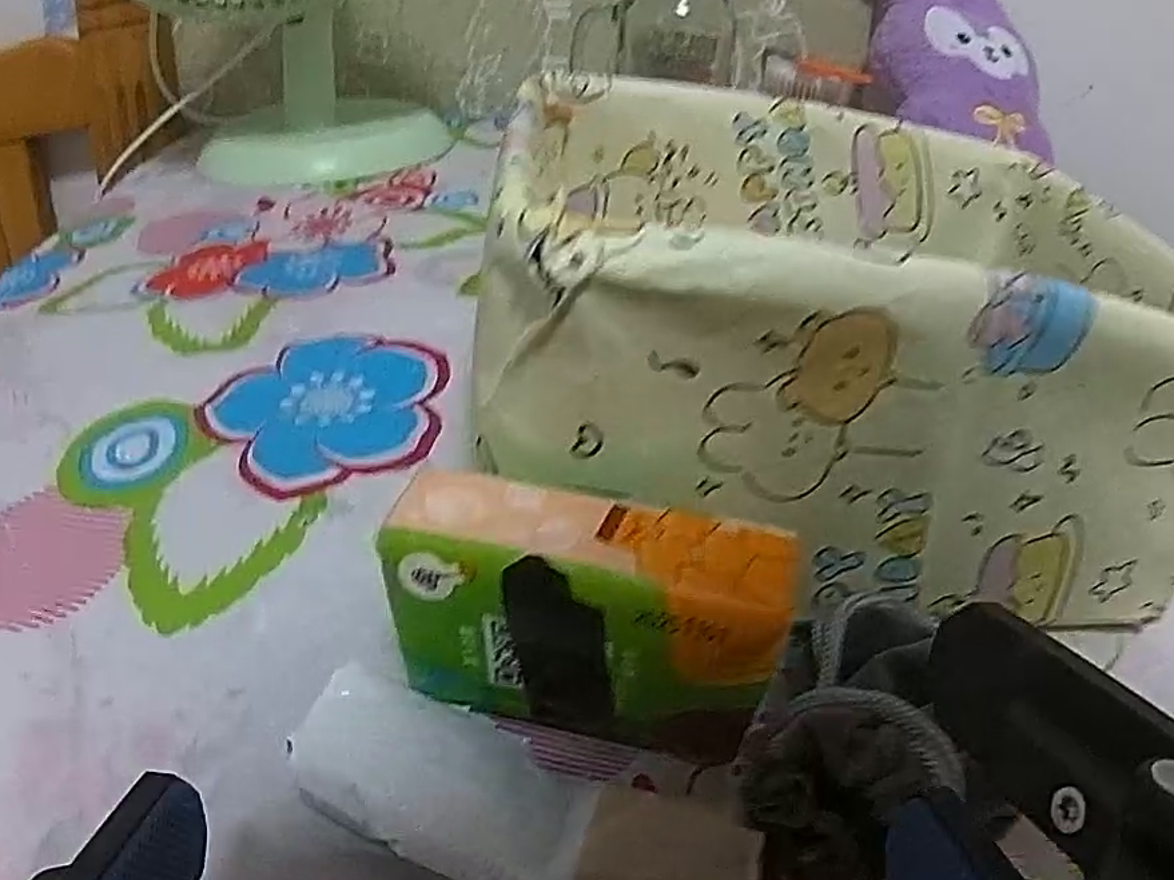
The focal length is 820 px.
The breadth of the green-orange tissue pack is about 70 millimeters.
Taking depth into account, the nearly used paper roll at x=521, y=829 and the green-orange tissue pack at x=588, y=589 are 44 millimeters apart.
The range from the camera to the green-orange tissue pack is 134 millimeters.
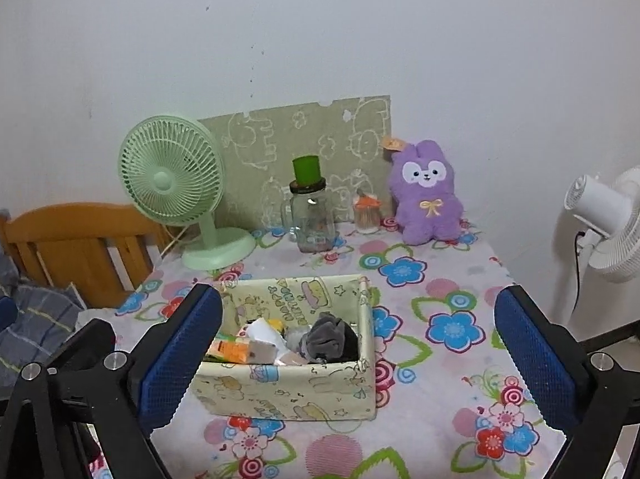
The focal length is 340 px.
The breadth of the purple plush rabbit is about 130 millimeters.
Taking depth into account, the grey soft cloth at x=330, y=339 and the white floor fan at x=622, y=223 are 687 millimeters apart.
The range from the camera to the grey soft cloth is 331 millimeters.
